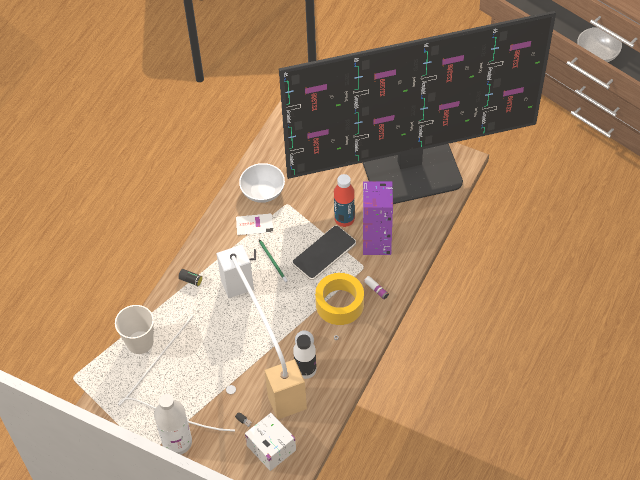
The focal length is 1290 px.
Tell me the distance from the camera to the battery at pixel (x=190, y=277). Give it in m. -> 2.98 metres
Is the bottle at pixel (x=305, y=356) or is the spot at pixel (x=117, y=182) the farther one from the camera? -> the spot at pixel (x=117, y=182)
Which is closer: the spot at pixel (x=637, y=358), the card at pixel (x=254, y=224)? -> the card at pixel (x=254, y=224)
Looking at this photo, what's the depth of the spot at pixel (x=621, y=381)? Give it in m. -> 3.67 metres
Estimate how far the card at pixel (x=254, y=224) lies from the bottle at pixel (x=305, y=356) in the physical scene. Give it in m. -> 0.44 metres
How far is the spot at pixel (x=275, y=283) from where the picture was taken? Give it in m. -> 2.99 metres
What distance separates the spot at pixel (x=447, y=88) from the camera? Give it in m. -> 2.93 metres
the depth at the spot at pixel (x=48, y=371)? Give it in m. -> 3.73 metres
